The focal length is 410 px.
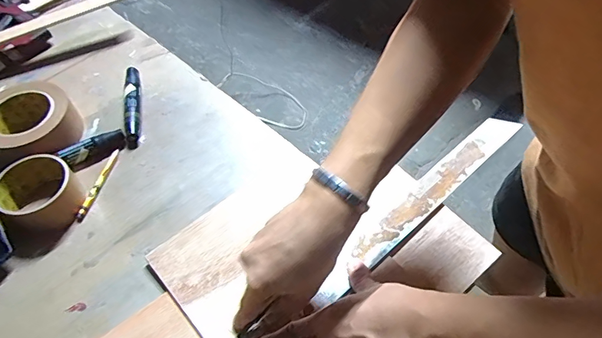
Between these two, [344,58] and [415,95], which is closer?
[415,95]

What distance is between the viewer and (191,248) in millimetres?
461

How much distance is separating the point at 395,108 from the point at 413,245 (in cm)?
19.6

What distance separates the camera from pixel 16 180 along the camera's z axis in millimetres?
500

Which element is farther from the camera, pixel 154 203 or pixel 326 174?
pixel 154 203

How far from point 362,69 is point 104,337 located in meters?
1.505

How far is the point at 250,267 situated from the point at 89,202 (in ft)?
0.895

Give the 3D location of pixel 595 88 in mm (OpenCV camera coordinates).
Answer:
(171, -47, 239)

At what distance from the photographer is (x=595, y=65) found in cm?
22.7

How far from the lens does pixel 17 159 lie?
0.497 m

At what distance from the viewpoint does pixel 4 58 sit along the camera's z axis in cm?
65.1

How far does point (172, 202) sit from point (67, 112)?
18.3 cm

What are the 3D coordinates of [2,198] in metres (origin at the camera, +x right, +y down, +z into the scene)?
(-0.353, 0.034, 0.485)

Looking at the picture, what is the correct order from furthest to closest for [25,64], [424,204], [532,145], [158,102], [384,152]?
[25,64], [158,102], [532,145], [424,204], [384,152]

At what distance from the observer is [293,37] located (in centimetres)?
184.2

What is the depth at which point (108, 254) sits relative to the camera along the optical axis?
472 mm

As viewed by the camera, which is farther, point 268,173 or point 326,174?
point 268,173

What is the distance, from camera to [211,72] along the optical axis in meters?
1.724

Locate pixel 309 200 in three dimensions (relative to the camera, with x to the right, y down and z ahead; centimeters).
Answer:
(0.7, 2.6, 33.7)

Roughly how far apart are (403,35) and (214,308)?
0.321 m

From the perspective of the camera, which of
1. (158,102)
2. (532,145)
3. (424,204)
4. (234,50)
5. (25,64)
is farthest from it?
(234,50)

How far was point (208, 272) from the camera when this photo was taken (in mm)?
444

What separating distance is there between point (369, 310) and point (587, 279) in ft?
0.686
